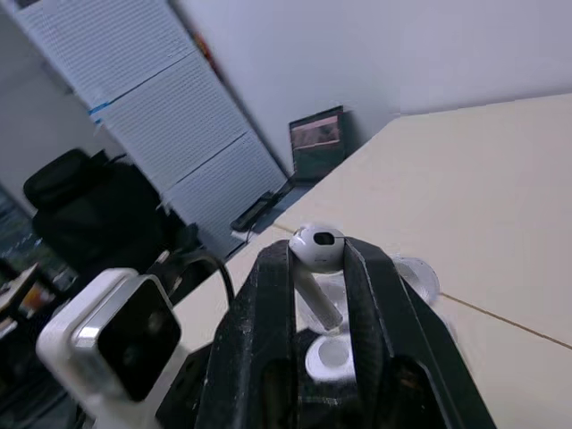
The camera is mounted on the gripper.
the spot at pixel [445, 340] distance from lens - 2.5 in
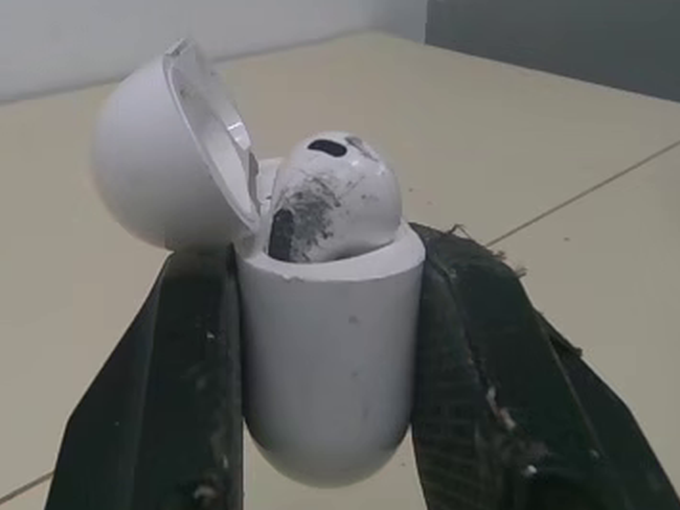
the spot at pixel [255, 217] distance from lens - 3.1 in
